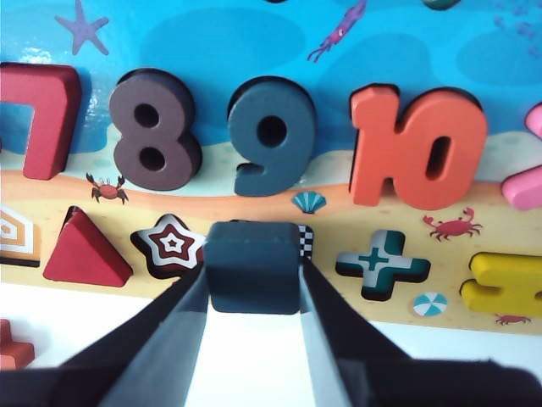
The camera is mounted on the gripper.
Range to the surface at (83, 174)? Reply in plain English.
Maybe 5.8 inches.
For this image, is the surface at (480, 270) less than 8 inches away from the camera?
yes
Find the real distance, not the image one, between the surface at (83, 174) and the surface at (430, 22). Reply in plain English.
Close to 5.0 inches.
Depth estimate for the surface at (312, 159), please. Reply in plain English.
5.2 inches from the camera.
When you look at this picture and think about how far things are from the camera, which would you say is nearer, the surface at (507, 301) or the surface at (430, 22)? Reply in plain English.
Going with the surface at (430, 22).
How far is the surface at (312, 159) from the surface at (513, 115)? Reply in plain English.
Around 2.5 inches, point to point.
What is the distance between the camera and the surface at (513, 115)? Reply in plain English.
About 4.6 inches.
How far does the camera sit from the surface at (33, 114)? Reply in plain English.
5.1 inches.
